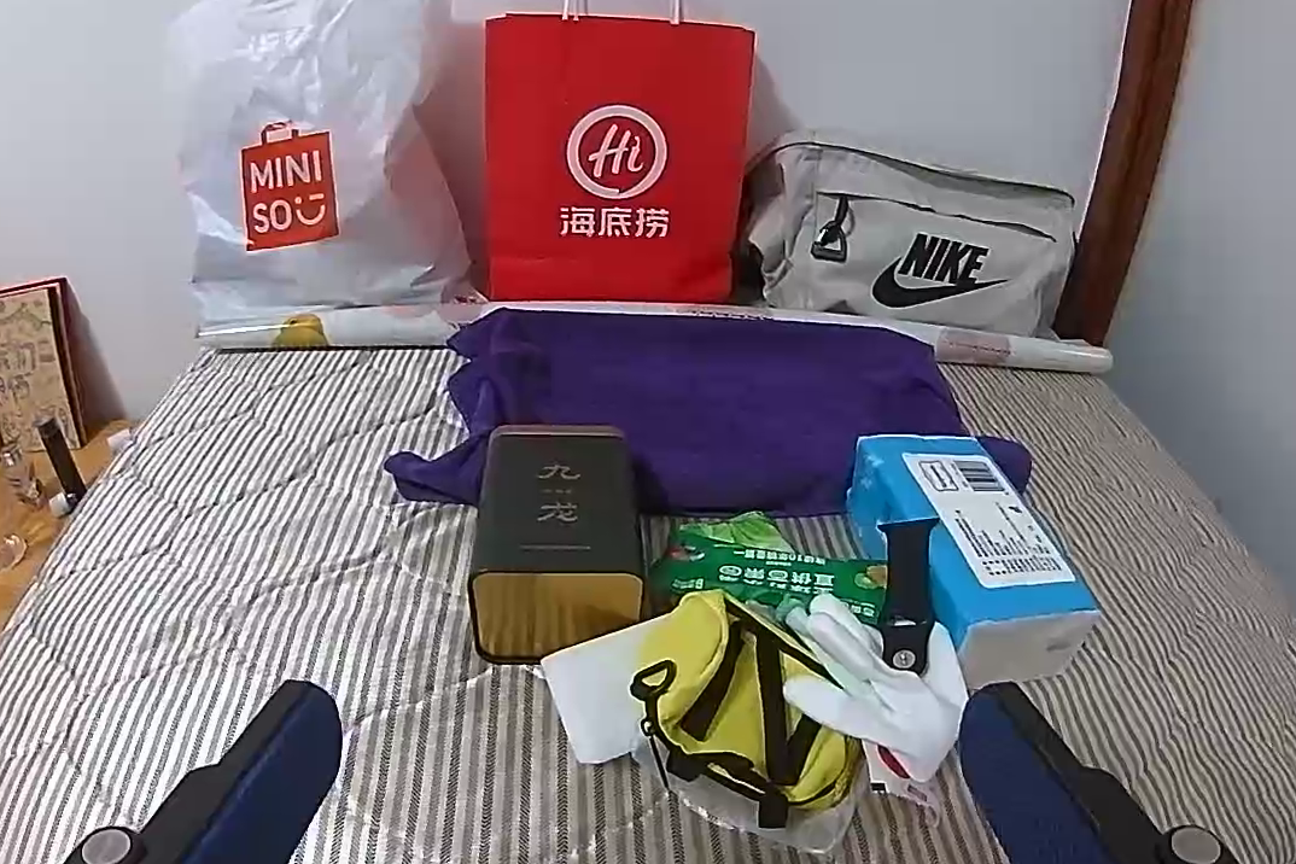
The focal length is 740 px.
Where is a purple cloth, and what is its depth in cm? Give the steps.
Pixel: (735, 414)
Edge pixels: (455, 404), (965, 427)
Size in pixels = √((965 − 455)² + (427 − 404)²) = 511 px
Real size ≈ 36.6 cm
Depth = focal length × real size / size in pixels = 740 × 36.6 / 511 = 53.0 cm
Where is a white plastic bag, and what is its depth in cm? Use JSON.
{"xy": [313, 180], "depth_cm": 51.9}
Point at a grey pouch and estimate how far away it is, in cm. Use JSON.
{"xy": [856, 228], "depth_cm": 64.2}
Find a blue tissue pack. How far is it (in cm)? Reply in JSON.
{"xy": [1016, 605], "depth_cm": 32.8}
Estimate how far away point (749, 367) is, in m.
0.610
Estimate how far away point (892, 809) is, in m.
0.301
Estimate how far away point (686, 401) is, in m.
0.561
